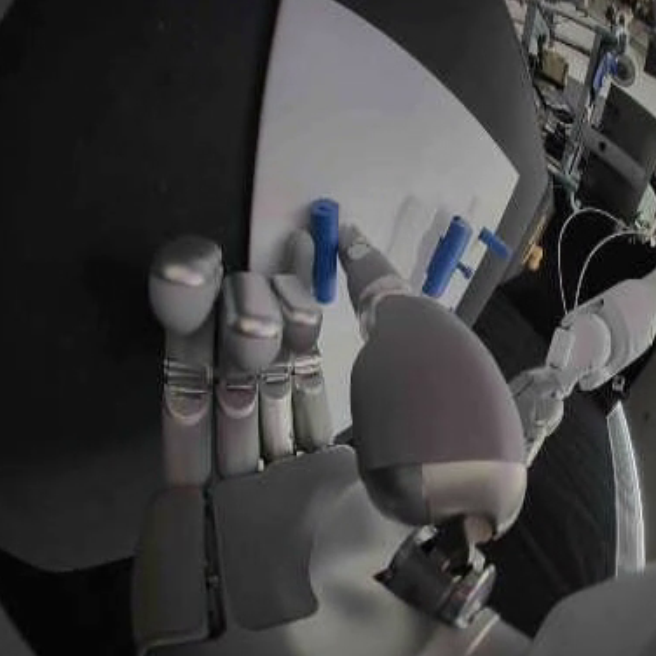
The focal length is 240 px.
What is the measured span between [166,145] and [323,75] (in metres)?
0.070

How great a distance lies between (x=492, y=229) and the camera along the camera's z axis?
0.287 m

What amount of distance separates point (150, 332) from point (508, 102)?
1.112ft

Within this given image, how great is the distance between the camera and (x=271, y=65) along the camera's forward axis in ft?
0.220

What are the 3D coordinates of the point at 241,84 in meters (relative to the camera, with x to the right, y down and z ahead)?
(-0.035, -0.078, 0.070)

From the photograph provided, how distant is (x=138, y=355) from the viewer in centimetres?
10.9

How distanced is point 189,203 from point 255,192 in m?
0.031

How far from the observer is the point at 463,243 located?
16.5 cm

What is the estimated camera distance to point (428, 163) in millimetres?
139

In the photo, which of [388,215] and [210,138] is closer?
[210,138]

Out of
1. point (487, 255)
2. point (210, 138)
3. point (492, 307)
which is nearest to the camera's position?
point (210, 138)

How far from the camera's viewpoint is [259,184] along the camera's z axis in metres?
0.096

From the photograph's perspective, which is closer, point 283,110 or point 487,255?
point 283,110

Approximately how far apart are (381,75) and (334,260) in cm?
8.6

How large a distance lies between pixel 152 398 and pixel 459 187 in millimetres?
281

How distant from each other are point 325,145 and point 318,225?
0.033 meters

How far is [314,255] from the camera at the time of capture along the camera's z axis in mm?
129

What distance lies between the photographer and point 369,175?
0.401ft

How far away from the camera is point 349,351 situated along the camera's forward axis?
0.222 m

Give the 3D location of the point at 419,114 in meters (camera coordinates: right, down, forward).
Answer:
(0.056, -0.104, 0.113)

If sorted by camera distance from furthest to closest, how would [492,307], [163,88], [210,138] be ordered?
[492,307] → [210,138] → [163,88]

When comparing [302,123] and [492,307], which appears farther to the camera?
[492,307]

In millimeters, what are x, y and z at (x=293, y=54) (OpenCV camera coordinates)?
(-14, -87, 68)
